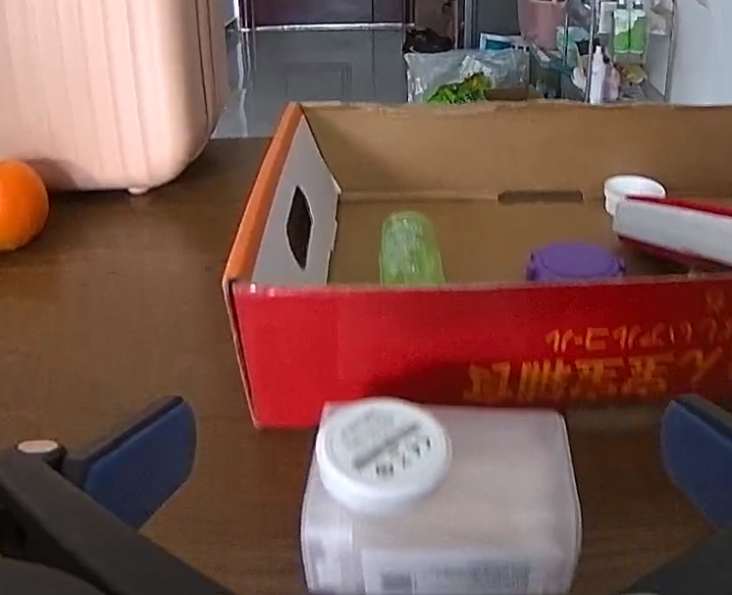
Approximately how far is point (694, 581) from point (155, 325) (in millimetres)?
338

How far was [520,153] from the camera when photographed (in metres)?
0.470

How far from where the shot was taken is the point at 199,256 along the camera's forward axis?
0.434 m

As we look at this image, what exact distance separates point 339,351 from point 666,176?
312 mm

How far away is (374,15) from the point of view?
453.5 centimetres

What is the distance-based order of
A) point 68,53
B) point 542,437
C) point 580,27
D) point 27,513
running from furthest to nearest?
point 580,27, point 68,53, point 542,437, point 27,513

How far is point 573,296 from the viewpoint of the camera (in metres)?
0.261

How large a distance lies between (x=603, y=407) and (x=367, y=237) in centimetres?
19.3

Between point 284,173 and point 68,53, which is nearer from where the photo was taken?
point 284,173

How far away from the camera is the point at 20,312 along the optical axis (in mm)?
383

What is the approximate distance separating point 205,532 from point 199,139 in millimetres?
318

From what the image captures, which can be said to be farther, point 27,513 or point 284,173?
point 284,173

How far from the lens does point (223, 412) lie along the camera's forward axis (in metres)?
0.314

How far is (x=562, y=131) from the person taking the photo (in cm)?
46.0

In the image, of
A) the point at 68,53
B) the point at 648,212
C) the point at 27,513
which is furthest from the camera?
the point at 68,53

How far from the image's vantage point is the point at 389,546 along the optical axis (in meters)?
0.207

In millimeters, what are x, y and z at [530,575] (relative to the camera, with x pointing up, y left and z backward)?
(-86, -48, -210)

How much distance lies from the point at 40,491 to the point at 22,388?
0.273 m

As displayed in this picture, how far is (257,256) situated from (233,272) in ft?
0.090

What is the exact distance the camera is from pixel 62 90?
458 mm

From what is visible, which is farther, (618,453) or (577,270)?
(577,270)

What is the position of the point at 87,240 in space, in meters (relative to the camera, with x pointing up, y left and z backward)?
(0.034, 0.183, -0.456)

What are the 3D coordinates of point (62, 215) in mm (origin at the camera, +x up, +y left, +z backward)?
(53, 216, -486)
